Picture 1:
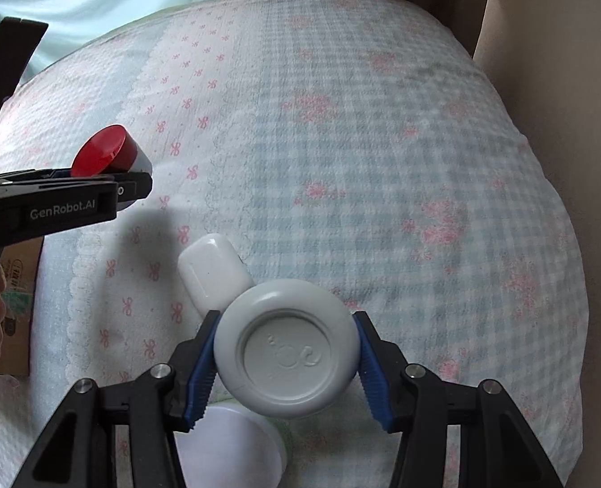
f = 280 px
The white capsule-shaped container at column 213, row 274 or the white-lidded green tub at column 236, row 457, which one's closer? white-lidded green tub
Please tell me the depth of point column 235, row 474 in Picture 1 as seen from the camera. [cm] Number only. 10.9
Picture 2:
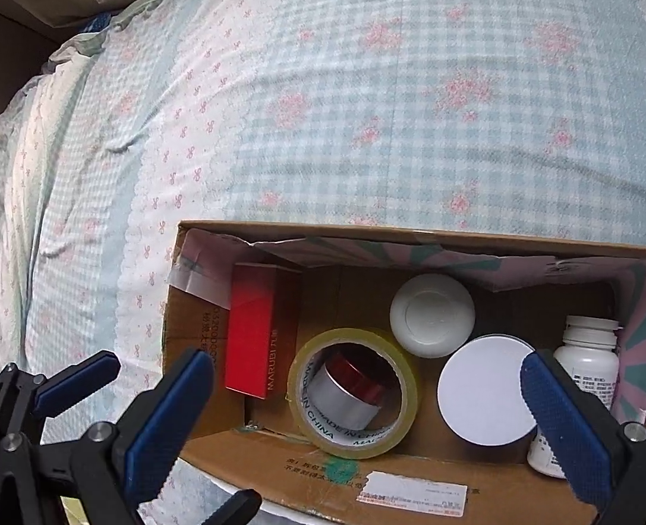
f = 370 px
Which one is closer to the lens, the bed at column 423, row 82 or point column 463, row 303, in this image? point column 463, row 303
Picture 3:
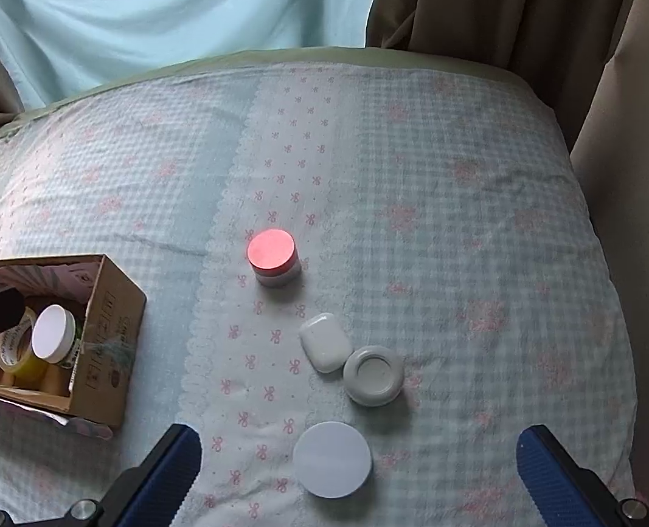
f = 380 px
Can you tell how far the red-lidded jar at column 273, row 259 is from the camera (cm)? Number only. 39.2
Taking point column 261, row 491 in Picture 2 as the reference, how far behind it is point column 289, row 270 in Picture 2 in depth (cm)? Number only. 9.4
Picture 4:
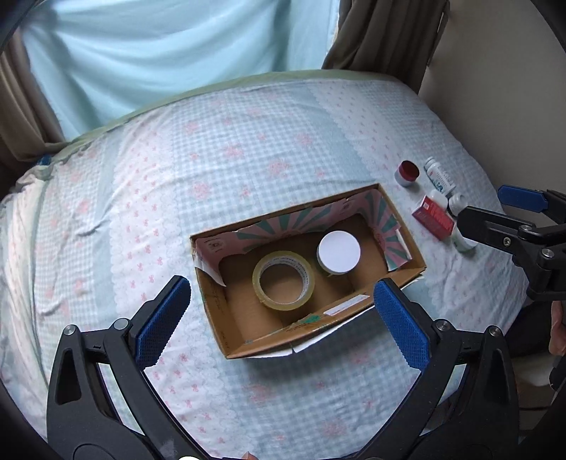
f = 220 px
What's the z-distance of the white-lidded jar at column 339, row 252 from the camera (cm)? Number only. 33.3
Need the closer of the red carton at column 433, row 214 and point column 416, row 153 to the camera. red carton at column 433, row 214
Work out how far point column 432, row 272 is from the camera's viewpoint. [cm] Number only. 37.5
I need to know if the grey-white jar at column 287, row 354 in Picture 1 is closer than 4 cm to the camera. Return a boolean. false
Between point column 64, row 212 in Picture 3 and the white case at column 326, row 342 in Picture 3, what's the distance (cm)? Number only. 51.2
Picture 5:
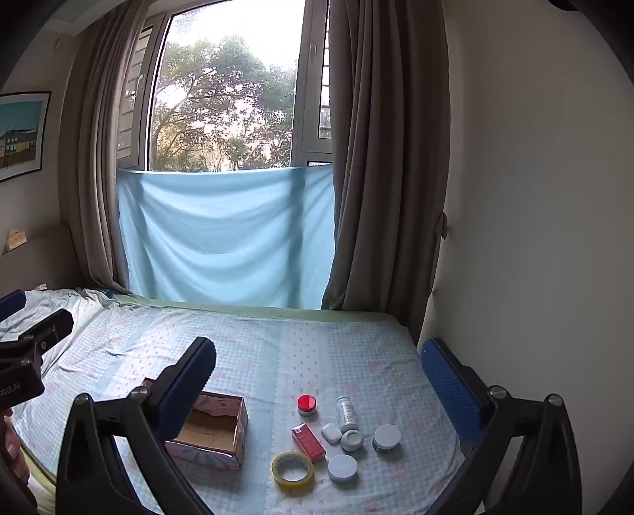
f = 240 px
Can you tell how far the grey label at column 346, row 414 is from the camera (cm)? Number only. 56.7
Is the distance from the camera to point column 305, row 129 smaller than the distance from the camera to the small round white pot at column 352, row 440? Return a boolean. false
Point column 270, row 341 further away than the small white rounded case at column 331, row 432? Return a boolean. true
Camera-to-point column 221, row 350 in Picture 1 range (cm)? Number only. 9.0
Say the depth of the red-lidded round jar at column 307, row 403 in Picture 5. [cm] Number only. 60.1
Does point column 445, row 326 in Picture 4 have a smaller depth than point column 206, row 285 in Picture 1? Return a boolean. true
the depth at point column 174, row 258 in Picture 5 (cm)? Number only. 120.1
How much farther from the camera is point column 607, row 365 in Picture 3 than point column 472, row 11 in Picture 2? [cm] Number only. 5.6
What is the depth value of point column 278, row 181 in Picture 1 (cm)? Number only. 21.4
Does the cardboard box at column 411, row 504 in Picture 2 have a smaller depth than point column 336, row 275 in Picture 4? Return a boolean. true
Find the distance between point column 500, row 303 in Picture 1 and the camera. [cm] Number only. 16.9
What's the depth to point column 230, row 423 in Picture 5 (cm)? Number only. 54.1
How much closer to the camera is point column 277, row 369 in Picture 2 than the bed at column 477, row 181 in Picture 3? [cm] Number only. 18.3
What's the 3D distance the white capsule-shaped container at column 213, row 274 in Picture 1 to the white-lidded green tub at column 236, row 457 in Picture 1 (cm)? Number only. 11.7
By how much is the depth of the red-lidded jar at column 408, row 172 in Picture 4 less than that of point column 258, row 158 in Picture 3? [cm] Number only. 7.7
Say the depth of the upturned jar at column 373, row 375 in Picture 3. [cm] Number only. 31.4
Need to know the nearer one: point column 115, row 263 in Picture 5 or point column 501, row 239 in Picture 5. point column 501, row 239 in Picture 5
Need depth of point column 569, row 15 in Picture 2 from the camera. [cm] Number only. 22.5
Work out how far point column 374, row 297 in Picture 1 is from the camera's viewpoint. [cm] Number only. 17.9
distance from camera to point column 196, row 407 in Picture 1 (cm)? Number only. 6.8
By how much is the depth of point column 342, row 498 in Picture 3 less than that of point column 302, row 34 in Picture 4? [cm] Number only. 40.0
